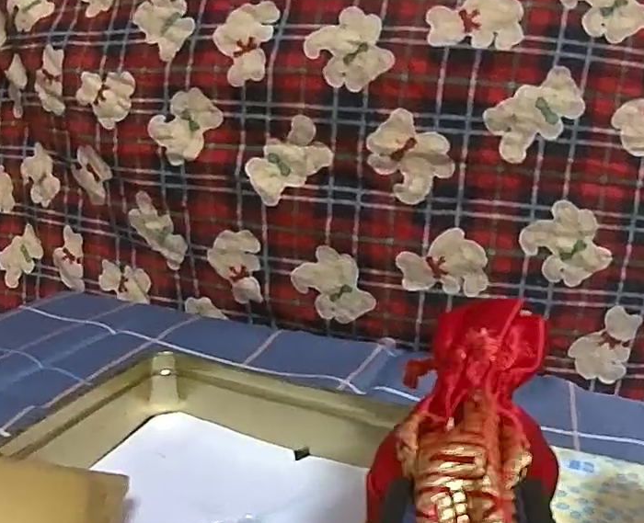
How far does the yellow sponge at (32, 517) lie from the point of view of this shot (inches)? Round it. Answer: 6
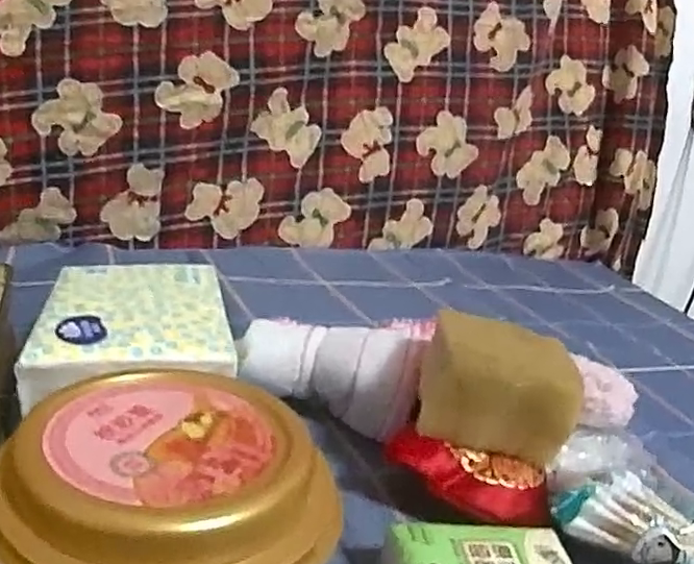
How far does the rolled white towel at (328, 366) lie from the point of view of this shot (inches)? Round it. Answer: 12
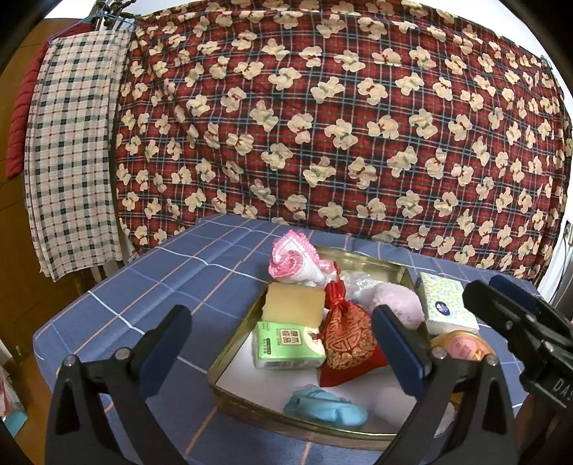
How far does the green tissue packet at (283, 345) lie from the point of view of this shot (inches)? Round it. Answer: 8
